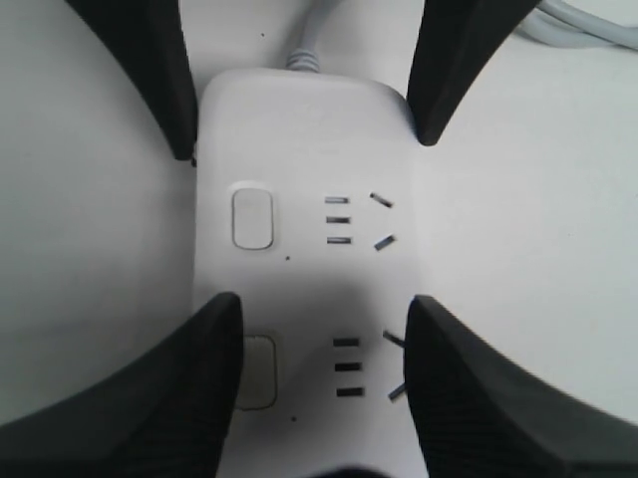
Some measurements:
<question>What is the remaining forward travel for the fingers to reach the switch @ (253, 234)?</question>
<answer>3.0 cm.</answer>
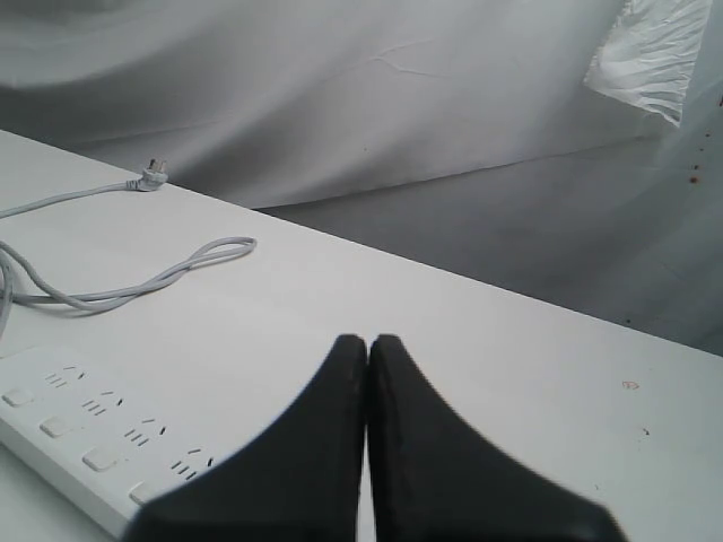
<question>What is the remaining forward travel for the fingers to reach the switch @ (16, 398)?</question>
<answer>20.9 cm.</answer>
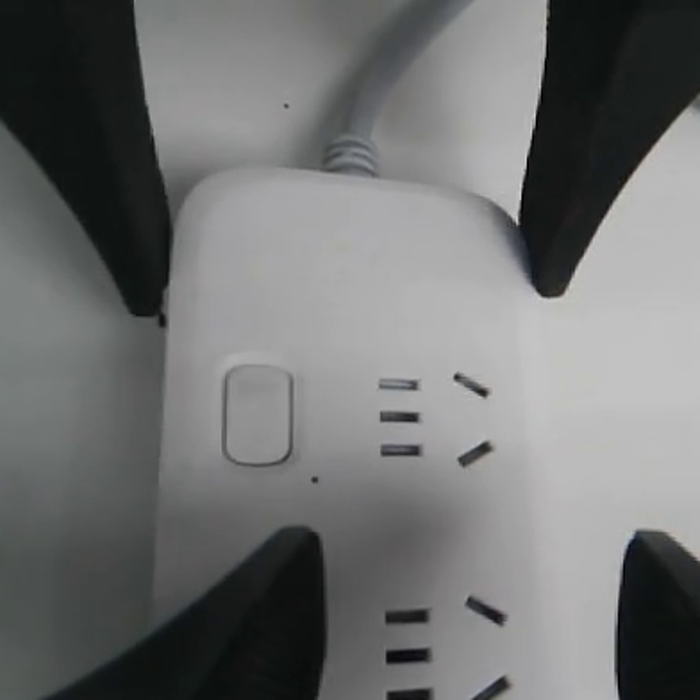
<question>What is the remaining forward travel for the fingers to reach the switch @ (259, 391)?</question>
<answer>4.7 cm.</answer>
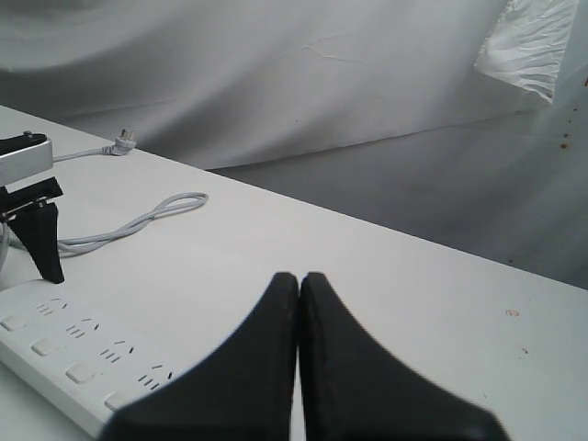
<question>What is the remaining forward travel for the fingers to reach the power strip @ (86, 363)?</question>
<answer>17.5 cm.</answer>
